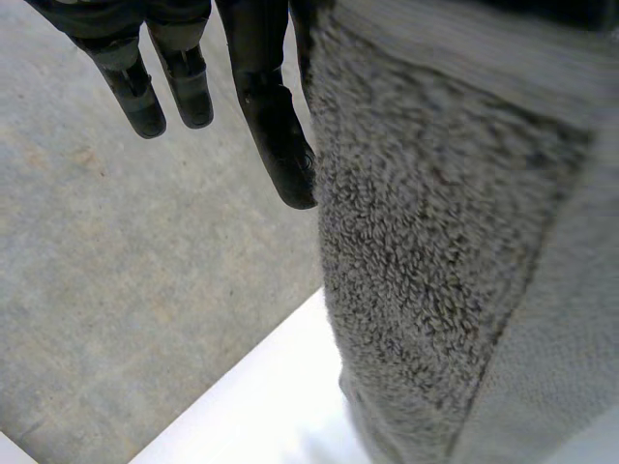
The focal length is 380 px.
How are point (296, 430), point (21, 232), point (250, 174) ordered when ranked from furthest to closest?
point (250, 174), point (21, 232), point (296, 430)

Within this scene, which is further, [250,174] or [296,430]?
[250,174]

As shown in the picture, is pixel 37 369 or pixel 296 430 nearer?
pixel 296 430

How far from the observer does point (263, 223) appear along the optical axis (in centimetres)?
67.2

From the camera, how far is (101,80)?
0.577 meters

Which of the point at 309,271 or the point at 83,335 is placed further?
the point at 309,271

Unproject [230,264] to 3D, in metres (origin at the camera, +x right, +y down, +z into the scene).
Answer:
(-0.136, 0.050, 0.650)

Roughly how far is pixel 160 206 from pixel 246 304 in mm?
218

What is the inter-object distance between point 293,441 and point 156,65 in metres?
0.581

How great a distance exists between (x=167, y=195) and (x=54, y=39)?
0.902 ft

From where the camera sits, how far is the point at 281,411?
46.7 cm

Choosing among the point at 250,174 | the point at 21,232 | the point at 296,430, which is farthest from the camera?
the point at 250,174

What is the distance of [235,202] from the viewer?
0.654 meters

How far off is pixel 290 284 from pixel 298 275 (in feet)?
0.070

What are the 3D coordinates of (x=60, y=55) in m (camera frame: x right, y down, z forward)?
(-0.371, -0.267, 0.558)

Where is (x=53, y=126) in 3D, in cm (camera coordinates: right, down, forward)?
(-37.8, -16.1, 55.4)

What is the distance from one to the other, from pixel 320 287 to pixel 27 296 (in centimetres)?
45.9

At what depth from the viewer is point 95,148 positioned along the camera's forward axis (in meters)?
0.574

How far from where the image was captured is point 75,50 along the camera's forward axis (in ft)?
1.850

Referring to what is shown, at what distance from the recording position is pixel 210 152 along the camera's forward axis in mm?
638

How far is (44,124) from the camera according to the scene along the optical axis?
1.803ft

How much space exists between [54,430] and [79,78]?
1.720 feet

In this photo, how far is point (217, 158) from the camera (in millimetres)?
642
